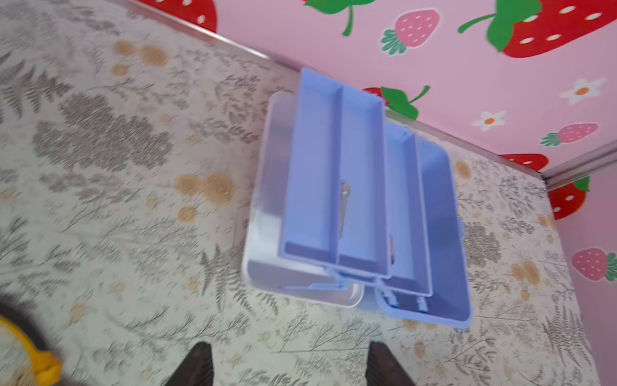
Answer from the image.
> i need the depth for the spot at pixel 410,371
454 mm
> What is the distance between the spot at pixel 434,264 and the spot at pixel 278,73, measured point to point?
395 mm
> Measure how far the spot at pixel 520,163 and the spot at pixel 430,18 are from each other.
481 mm
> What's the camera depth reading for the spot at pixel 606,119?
653 mm
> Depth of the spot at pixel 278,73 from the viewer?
551 mm
